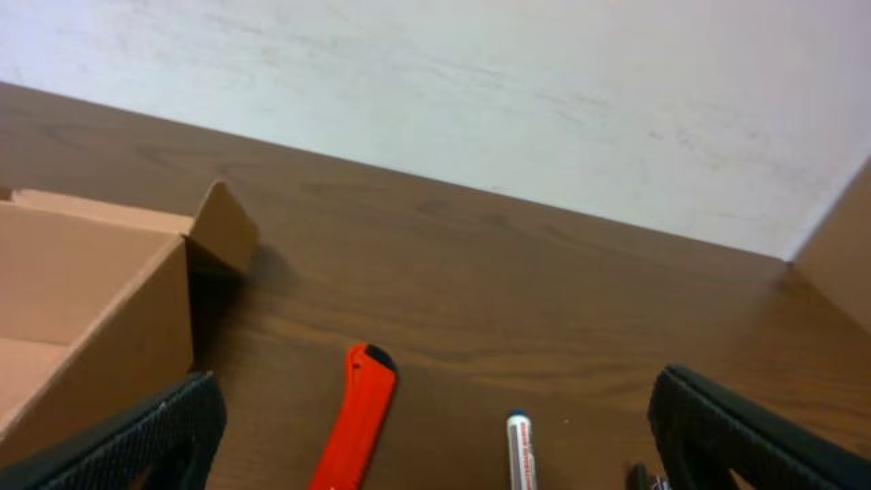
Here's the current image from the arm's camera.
> pointing at the whiteboard marker: required horizontal and vertical move
In millimeters, please. Leave out the unit. Use signs: + is left and up.
(-55, -160)
> Is the gap between the fingertips and the box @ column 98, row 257 smaller than 100 mm? Reply YES or NO.
NO
> What distance is the whiteboard marker from the camera at? In millimeters, please. Leave out the unit.
269
